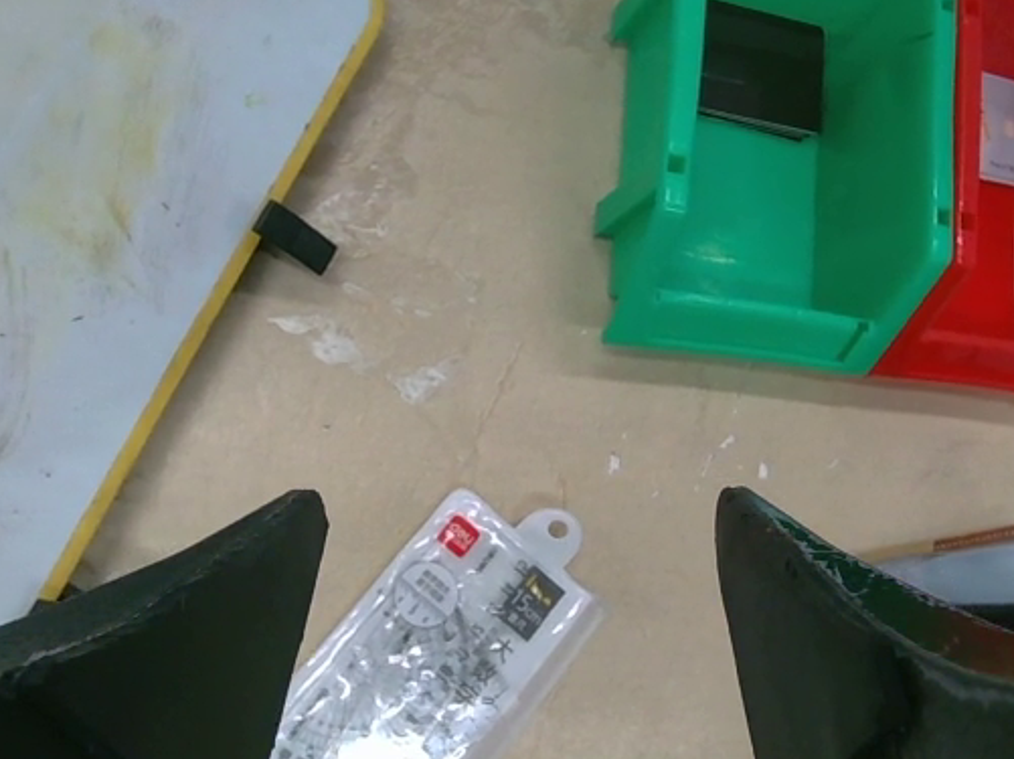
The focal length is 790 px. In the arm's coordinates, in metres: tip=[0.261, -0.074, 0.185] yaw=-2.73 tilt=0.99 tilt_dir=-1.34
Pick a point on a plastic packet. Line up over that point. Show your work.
Plastic packet: at (444, 658)
Going straight down, the gripper lands at: (418, 491)
Error right in the image ~ 0.011 m
Error up in the image ~ -0.064 m
Image right, in the arm's axes = (cos(yaw), sin(yaw)) = (cos(-2.73), sin(-2.73)) = (-0.916, -0.400)
Image up, in the arm's axes = (-sin(yaw), cos(yaw)) = (0.400, -0.916)
Move = error right * image right + error up * image up = 0.011 * (-0.916, -0.400) + (-0.064) * (0.400, -0.916) = (-0.036, 0.054) m
Target = tip + move = (0.261, -0.074) + (-0.036, 0.054) = (0.225, -0.020) m
Length of the move = sqrt((-0.036)**2 + 0.054**2) = 0.065 m
Lined up before moving (within 0.02 m)? 0.065 >= 0.02, so no
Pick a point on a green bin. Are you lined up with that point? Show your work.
Green bin: at (764, 245)
Going straight down, the gripper lands at: (418, 491)
Error right in the image ~ 0.157 m
Error up in the image ~ 0.113 m
Image right, in the arm's axes = (cos(yaw), sin(yaw)) = (cos(-2.73), sin(-2.73)) = (-0.916, -0.400)
Image up, in the arm's axes = (-sin(yaw), cos(yaw)) = (0.400, -0.916)
Move = error right * image right + error up * image up = 0.157 * (-0.916, -0.400) + 0.113 * (0.400, -0.916) = (-0.099, -0.166) m
Target = tip + move = (0.261, -0.074) + (-0.099, -0.166) = (0.162, -0.240) m
Length of the move = sqrt((-0.099)**2 + (-0.166)**2) = 0.193 m
Lined up (within 0.02 m)? 0.193 >= 0.02, so no
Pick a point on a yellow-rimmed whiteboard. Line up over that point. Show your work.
Yellow-rimmed whiteboard: at (134, 51)
Going straight down, the gripper lands at: (418, 491)
Error right in the image ~ -0.097 m
Error up in the image ~ 0.135 m
Image right, in the arm's axes = (cos(yaw), sin(yaw)) = (cos(-2.73), sin(-2.73)) = (-0.916, -0.400)
Image up, in the arm's axes = (-sin(yaw), cos(yaw)) = (0.400, -0.916)
Move = error right * image right + error up * image up = -0.097 * (-0.916, -0.400) + 0.135 * (0.400, -0.916) = (0.143, -0.085) m
Target = tip + move = (0.261, -0.074) + (0.143, -0.085) = (0.404, -0.159) m
Length of the move = sqrt(0.143**2 + (-0.085)**2) = 0.166 m
Lined up before moving (within 0.02 m)? 0.166 >= 0.02, so no
